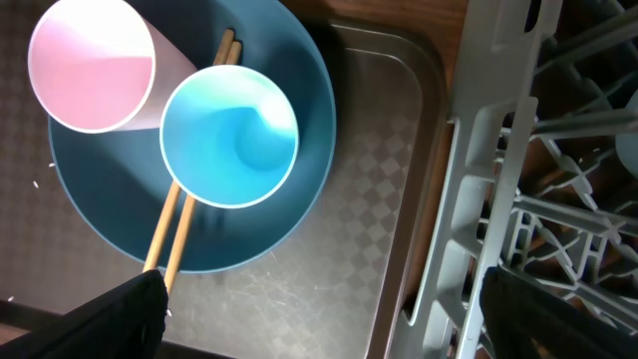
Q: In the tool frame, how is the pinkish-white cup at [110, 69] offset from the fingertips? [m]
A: Left 0.145 metres / up 0.047 metres / forward 0.162 metres.
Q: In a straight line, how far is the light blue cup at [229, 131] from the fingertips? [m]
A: 0.181 metres.
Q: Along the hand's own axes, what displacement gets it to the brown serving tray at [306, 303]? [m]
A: Left 0.009 metres / down 0.135 metres / forward 0.129 metres.
